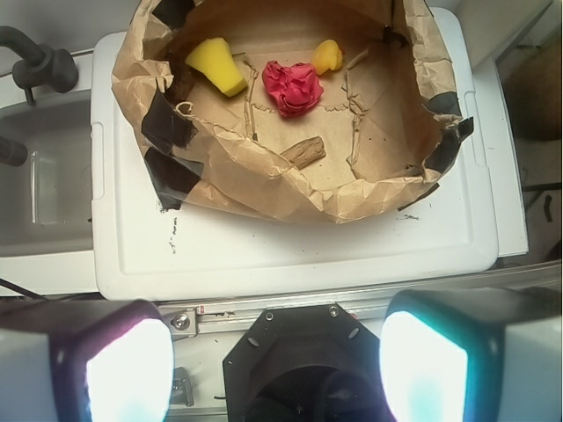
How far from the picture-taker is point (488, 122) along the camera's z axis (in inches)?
11.39

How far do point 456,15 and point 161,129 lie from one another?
34.9 centimetres

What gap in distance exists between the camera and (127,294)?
11.15 inches

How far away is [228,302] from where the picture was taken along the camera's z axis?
11.02 inches

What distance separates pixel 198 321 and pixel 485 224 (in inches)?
11.88

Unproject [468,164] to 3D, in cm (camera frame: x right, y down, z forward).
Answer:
(20.6, -5.2, 28.6)

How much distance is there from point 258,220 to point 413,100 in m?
0.198

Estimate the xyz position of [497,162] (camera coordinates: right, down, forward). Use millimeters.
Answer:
(240, -55, 286)

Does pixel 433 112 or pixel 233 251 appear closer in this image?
pixel 433 112

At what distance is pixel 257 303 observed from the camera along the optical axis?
0.279 m

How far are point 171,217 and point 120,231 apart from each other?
0.054 m

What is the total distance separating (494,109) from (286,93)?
22.7 centimetres

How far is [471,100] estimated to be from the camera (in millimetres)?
291

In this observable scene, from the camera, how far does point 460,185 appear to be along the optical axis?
285 mm

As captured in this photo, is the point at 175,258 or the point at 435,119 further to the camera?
the point at 175,258

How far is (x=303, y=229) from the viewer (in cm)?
28.4

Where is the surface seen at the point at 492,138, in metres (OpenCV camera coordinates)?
(0.236, -0.081, 0.288)

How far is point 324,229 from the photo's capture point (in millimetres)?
284

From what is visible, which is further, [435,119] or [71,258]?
[71,258]

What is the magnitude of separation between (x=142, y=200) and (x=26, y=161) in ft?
0.522

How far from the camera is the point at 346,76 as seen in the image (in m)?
0.299
